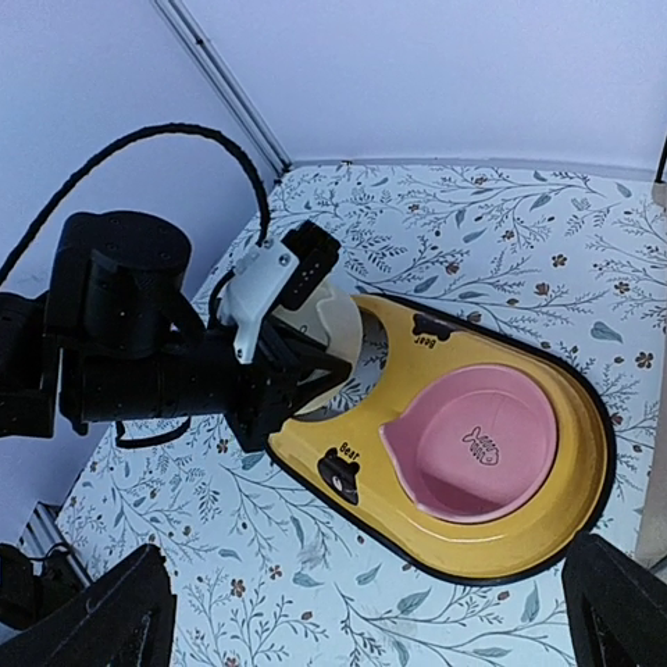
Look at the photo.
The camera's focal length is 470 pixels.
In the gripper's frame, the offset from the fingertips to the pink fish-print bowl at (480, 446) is 9.3 cm right, 15.3 cm down and 22.9 cm forward.
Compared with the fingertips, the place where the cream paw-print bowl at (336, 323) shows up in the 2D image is higher.
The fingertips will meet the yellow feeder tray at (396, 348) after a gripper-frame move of 2.9 cm right, 10.7 cm down and 31.6 cm forward.
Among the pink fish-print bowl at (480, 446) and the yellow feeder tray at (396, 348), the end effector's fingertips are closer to the pink fish-print bowl.
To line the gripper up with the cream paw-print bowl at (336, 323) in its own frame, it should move 2.2 cm left and 6.9 cm down.
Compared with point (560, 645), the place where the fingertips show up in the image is higher.
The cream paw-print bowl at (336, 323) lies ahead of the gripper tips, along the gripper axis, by 28.5 cm.
